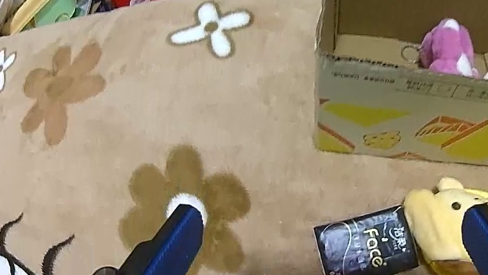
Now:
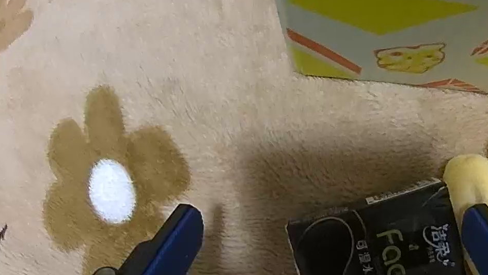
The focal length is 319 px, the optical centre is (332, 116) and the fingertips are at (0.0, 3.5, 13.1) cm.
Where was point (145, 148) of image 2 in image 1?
[218, 186]
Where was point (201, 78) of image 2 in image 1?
[257, 146]
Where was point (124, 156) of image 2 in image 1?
[201, 192]
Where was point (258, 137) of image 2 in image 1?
[295, 182]
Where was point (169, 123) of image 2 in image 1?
[238, 172]
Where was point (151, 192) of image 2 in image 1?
[220, 214]
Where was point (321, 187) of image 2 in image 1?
[332, 211]
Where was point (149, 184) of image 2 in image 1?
[219, 209]
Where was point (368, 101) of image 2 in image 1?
[359, 165]
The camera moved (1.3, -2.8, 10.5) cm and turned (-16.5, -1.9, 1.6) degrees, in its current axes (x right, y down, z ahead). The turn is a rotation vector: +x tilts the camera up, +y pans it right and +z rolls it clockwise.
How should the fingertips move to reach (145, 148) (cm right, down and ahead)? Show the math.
Same point in image 1: (218, 186)
Lens distortion: too large to triangulate
Estimated depth: about 14.2 cm
Right of the camera: about -9.5 cm
Down from the camera: about 1.6 cm
From the fingertips = (right, down, depth) - fingertips = (-9.5, 1.6, 14.2) - (0.0, 3.5, 13.1) = (-9.5, -1.9, 1.1) cm
Would closing now pinch that exact spot? no
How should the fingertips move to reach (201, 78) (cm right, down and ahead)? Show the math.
Same point in image 1: (257, 146)
Lens distortion: too large to triangulate
Estimated depth: about 15.1 cm
Right of the camera: about -6.6 cm
Down from the camera: about -1.9 cm
From the fingertips = (right, down, depth) - fingertips = (-6.6, -1.9, 15.1) - (0.0, 3.5, 13.1) = (-6.6, -5.4, 2.0) cm
Would closing now pinch that exact spot? no
